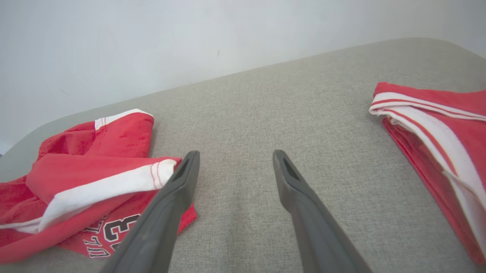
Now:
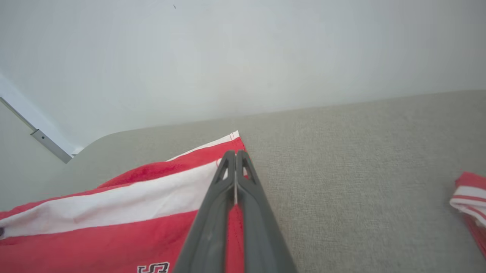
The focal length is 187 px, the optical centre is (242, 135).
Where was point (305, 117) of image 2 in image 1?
[250, 73]
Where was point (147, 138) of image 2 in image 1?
[89, 115]
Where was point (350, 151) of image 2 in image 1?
[289, 91]
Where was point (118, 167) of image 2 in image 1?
hidden
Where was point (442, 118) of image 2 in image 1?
[368, 58]
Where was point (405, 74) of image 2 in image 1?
[341, 34]
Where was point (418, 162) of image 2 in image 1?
[345, 91]
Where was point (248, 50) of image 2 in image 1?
[193, 16]
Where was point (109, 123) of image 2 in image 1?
[50, 115]
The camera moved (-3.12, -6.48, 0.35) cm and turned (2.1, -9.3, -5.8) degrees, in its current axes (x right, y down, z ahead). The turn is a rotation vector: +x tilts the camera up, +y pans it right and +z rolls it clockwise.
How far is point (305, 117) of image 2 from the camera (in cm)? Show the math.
Match in image 1: (250, 73)
Lens distortion: small
With the camera's turn undone = (250, 73) rotated by (-2.1, 9.3, 5.8) degrees = (287, 82)
Parallax in y = 82 - 117 = -35 px
Pixels from centre = 82 - 135 = -53 px
Depth = (focal length * move down - pixels from centre * move ahead) / parallax = (187 * (-6.48) - (-53) * 0.35) / (-35) = (-1211.76 - (-18.55)) / (-35) = -1193.21 / (-35) = 34.1 cm
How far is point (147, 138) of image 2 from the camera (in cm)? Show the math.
Match in image 1: (89, 115)
Lens distortion: small
With the camera's turn undone = (89, 115) rotated by (-2.1, 9.3, 5.8) degrees = (137, 111)
Parallax in y = 111 - 138 = -27 px
Pixels from centre = 111 - 135 = -24 px
Depth = (focal length * move down - pixels from centre * move ahead) / parallax = (187 * (-6.48) - (-24) * 0.35) / (-27) = (-1211.76 - (-8.4)) / (-27) = -1203.36 / (-27) = 44.6 cm
